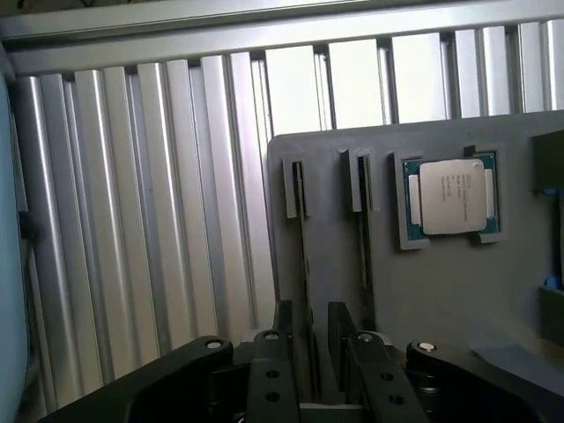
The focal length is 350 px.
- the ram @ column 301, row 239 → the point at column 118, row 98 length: 14.8cm.
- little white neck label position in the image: Little white neck label not visible.
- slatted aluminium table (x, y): column 133, row 229
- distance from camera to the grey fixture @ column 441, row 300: 21.6cm.
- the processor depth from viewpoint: 19.8cm.
